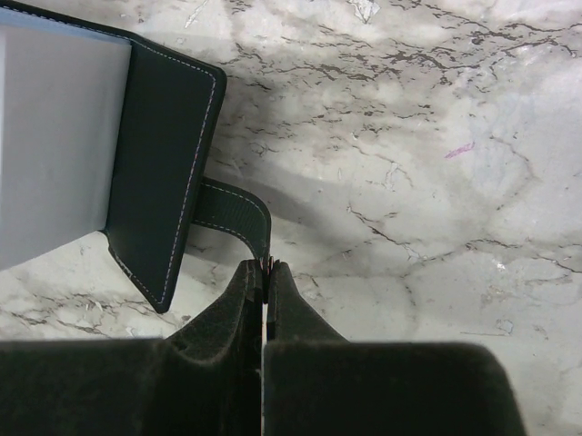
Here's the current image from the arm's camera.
[request] closest to cam between the surface at (305,313) and the surface at (536,262)? Answer in JSON.
[reply] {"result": "surface at (305,313)"}
[request] Looking at this photo, what's the depth of the surface at (486,190) in mm? Answer in JSON.
[reply] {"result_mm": 153}
[request] What's the camera depth reading for the surface at (298,30) in mm? Answer in JSON.
[reply] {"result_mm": 157}
[request] farther from camera: the surface at (21,351) than the surface at (223,83)? Answer in JSON.
[reply] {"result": false}
[request] I'd like the distance from the camera to the surface at (543,272). (in mm) Answer in JSON.
[reply] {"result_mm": 155}
